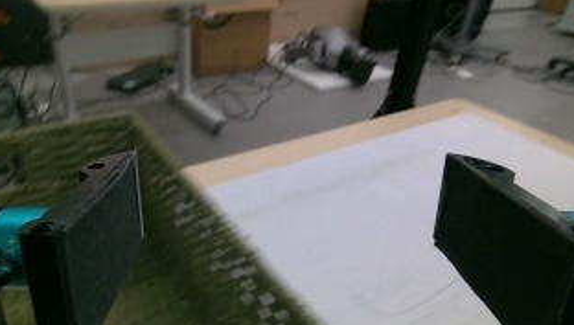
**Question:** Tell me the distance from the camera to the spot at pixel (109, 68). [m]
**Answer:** 2.41 metres

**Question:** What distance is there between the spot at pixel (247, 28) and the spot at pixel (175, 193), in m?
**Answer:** 2.38 metres

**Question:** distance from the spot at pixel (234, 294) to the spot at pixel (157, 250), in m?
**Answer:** 0.14 metres

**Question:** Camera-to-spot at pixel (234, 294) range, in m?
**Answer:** 0.23 metres

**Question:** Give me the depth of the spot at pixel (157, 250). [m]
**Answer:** 0.35 metres

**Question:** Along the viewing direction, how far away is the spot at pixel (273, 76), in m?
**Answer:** 2.64 metres

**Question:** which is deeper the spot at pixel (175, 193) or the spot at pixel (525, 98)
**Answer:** the spot at pixel (525, 98)

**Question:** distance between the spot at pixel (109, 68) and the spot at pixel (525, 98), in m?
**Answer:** 2.71 metres

